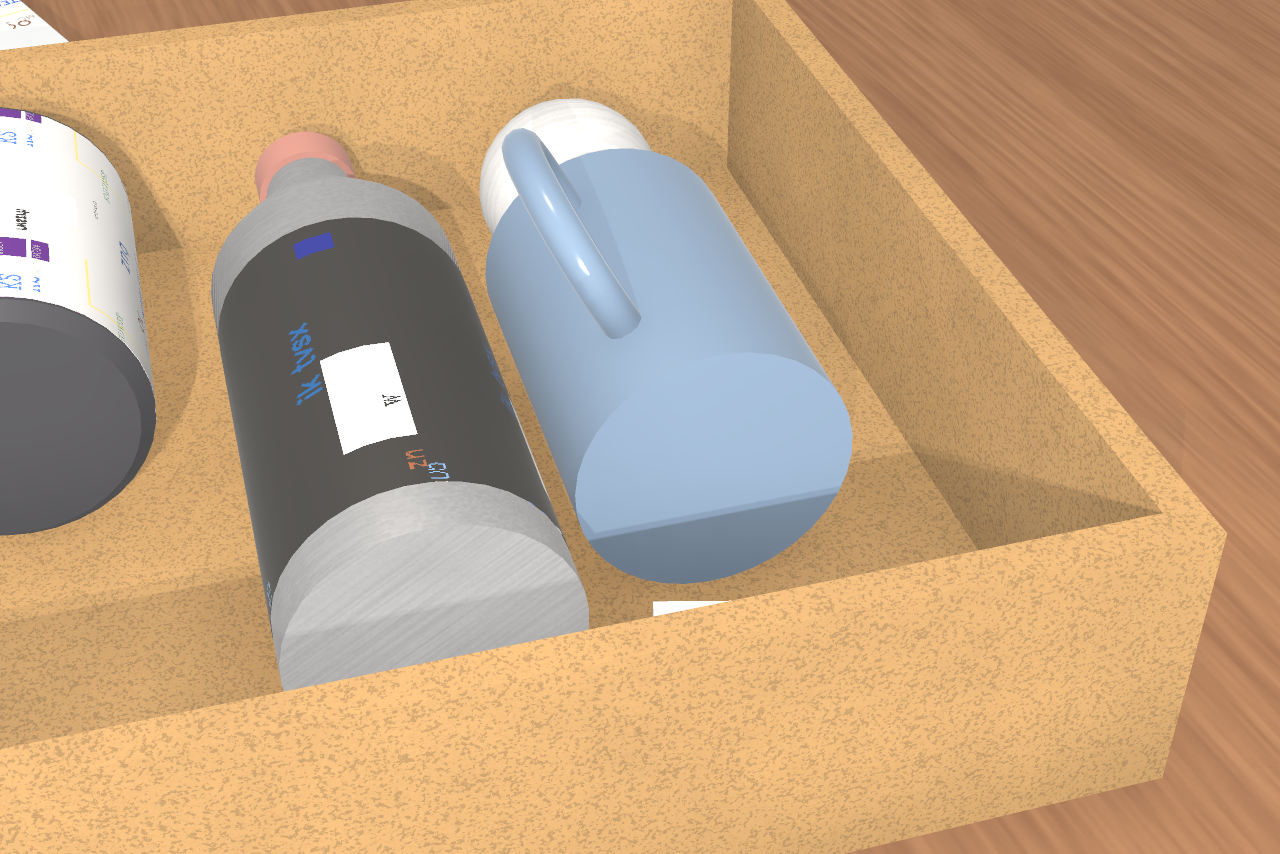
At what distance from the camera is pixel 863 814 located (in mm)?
391

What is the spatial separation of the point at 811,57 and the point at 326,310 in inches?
7.18

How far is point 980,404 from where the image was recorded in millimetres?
455

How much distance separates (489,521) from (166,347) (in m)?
0.20

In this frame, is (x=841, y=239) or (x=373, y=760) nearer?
(x=373, y=760)

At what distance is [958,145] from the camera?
65.0 centimetres

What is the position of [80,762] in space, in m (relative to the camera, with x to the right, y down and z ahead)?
(-0.100, 0.060, 0.321)

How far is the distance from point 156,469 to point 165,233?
0.379 ft

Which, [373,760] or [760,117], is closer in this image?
[373,760]

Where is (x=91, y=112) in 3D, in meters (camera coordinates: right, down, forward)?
(-0.169, -0.097, 0.554)

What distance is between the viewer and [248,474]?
16.87 inches

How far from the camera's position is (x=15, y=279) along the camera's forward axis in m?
0.44

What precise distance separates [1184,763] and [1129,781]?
0.02 meters

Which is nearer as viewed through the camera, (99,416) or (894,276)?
(99,416)

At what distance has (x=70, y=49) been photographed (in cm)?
54.4

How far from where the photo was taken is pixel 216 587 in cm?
46.2

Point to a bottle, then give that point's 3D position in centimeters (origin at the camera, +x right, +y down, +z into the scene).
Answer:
(377, 433), at (-5.8, 0.1, 40.1)

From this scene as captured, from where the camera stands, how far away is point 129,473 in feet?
1.55
